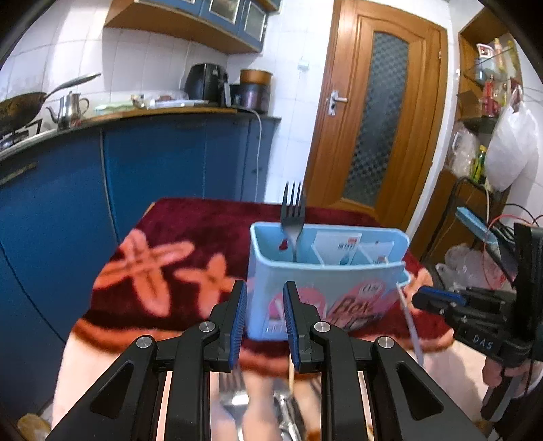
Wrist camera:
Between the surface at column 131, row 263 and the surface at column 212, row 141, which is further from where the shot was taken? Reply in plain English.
Depth comparison of the surface at column 212, row 141 and the surface at column 131, row 263: the farther is the surface at column 212, row 141.

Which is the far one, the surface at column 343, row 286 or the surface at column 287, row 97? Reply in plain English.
Of the two, the surface at column 343, row 286 and the surface at column 287, row 97, the farther is the surface at column 287, row 97.

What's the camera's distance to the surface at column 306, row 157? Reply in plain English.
The surface at column 306, row 157 is at a depth of 142.3 cm.

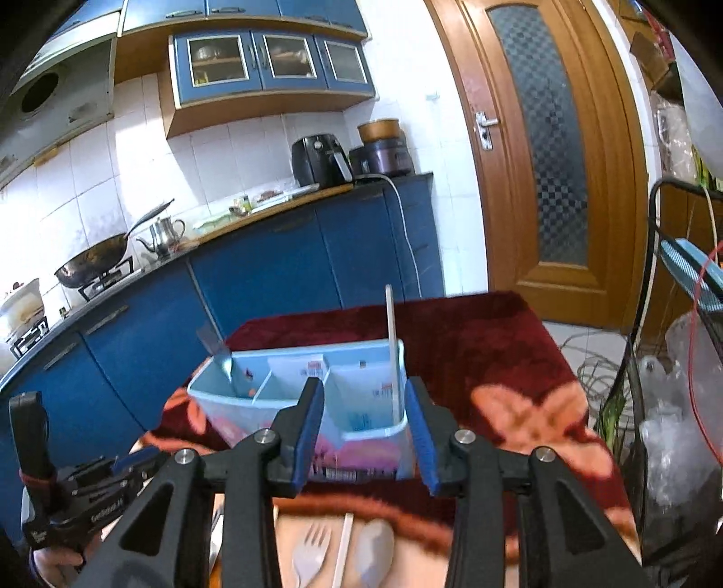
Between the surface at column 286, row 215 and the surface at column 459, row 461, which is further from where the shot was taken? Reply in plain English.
Depth comparison of the surface at column 459, row 461 and the surface at column 286, row 215: the farther is the surface at column 286, row 215.

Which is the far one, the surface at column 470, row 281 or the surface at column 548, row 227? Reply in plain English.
Of the two, the surface at column 470, row 281 and the surface at column 548, row 227, the farther is the surface at column 470, row 281.

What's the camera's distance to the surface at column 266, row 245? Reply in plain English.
The surface at column 266, row 245 is at a depth of 80.1 cm.

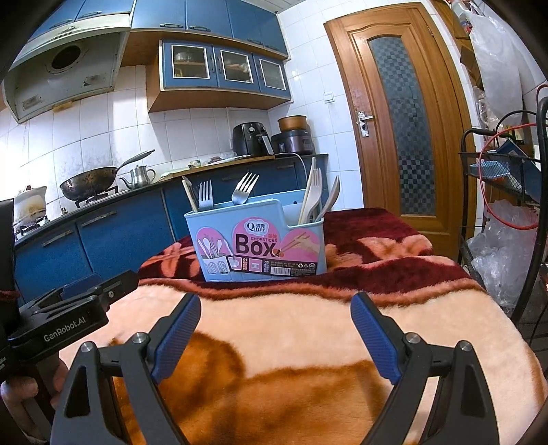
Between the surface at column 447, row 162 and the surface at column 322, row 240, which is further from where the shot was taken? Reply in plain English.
Depth comparison of the surface at column 322, row 240 and the surface at column 447, row 162: the farther is the surface at column 447, row 162.

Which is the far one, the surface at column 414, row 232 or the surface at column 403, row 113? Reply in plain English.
Of the two, the surface at column 414, row 232 and the surface at column 403, row 113, the farther is the surface at column 403, row 113.

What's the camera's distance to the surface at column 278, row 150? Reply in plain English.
The surface at column 278, row 150 is at a depth of 147.4 cm.

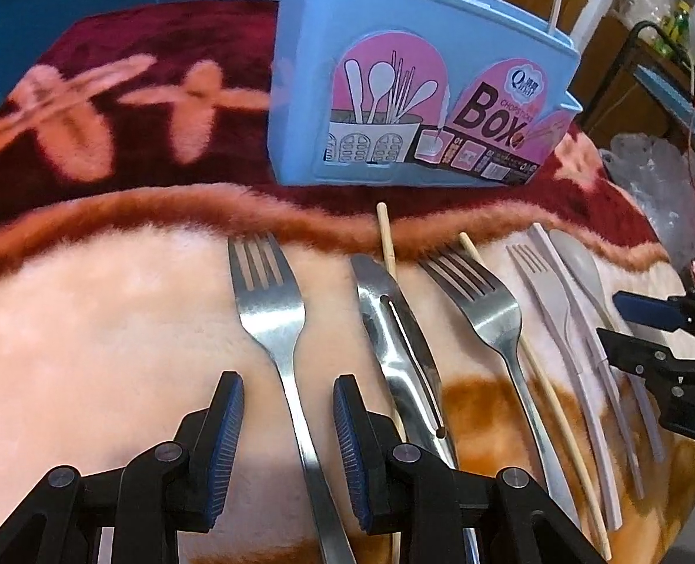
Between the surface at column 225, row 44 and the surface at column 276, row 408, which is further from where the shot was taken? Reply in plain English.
Depth comparison of the surface at column 276, row 408 and the surface at column 225, row 44: the farther is the surface at column 225, row 44.

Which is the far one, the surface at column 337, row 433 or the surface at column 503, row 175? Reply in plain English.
Of the two, the surface at column 337, row 433 and the surface at column 503, row 175, the farther is the surface at column 503, row 175.

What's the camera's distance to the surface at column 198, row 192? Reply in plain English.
The surface at column 198, row 192 is at a depth of 15.1 cm.

